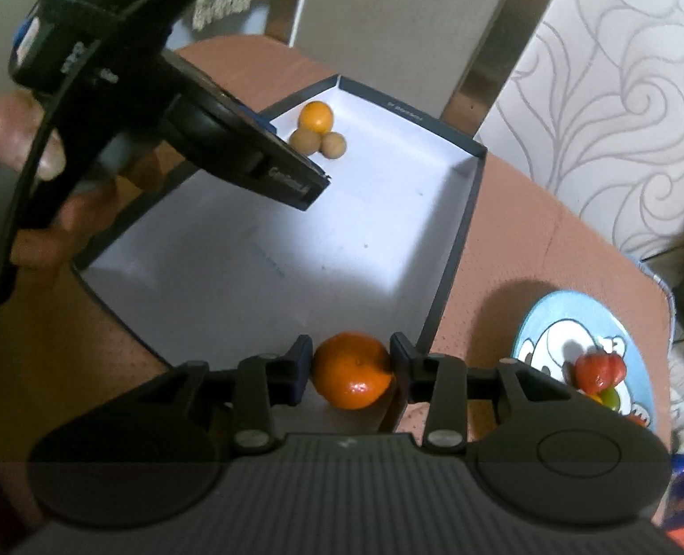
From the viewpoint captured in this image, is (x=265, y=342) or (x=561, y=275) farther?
(x=561, y=275)

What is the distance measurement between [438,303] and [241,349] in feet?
0.359

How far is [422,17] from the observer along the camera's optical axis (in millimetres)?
330

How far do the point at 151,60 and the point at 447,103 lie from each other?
0.440 meters

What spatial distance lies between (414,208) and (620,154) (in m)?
0.400

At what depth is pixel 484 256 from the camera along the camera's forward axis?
0.259 metres

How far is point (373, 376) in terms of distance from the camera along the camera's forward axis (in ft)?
0.397

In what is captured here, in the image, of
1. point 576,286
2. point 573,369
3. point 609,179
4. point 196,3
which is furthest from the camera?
point 609,179

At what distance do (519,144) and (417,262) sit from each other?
36.6 centimetres

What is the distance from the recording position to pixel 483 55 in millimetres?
326

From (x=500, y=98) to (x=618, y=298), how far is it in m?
0.332

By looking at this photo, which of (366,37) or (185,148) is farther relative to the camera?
(366,37)

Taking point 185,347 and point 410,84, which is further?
point 410,84

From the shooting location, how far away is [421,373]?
9.6cm

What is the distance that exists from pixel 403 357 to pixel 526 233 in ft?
0.853

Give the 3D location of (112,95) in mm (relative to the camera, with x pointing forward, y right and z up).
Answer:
(63, -63, 48)

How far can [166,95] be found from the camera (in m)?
0.076

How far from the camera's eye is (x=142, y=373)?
0.472ft

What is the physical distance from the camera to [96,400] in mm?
127

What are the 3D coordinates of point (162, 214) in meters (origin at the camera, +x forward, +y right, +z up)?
(0.198, -0.123, 0.042)

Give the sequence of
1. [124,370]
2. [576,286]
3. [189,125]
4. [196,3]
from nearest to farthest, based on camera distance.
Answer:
[189,125] → [124,370] → [576,286] → [196,3]

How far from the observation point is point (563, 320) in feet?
0.739

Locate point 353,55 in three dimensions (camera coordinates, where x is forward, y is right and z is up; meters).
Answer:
(0.418, 0.015, 0.336)
